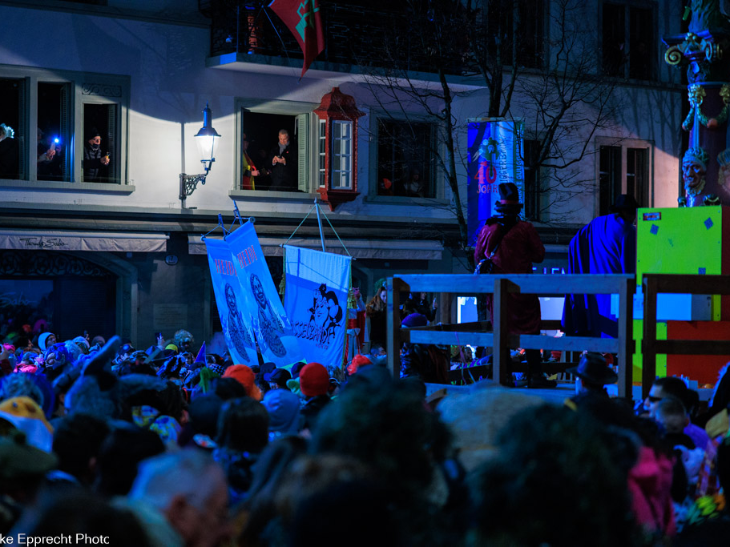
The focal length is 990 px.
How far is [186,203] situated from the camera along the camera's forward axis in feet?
65.9

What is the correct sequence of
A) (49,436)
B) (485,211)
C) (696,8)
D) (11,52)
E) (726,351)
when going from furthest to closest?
(11,52)
(485,211)
(696,8)
(726,351)
(49,436)

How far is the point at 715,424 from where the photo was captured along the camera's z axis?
5523 millimetres

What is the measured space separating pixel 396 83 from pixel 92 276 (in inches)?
299

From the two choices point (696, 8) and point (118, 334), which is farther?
point (118, 334)

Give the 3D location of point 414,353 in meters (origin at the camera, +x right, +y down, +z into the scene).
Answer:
(0.48, 0.77, 9.49)

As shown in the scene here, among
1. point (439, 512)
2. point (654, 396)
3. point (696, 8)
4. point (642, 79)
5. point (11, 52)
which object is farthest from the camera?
point (642, 79)

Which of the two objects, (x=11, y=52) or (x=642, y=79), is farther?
(x=642, y=79)

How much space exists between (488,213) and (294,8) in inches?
296

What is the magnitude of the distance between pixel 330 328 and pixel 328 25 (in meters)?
10.9

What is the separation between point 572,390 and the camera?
25.2 ft

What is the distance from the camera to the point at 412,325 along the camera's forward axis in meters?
10.1

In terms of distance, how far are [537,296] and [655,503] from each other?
499cm

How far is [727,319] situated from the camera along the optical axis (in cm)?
864

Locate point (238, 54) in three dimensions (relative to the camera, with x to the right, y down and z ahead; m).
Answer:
(-2.53, -4.36, 19.65)

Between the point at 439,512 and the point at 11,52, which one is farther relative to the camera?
the point at 11,52

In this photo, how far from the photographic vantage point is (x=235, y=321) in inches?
513

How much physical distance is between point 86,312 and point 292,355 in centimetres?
872

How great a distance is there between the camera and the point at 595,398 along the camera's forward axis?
4.32m

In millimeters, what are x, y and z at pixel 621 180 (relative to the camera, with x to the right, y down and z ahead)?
(6316, -2290, 24427)

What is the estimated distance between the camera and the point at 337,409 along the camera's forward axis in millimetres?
3432

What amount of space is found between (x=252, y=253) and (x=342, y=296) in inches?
55.4

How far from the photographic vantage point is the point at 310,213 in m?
21.3
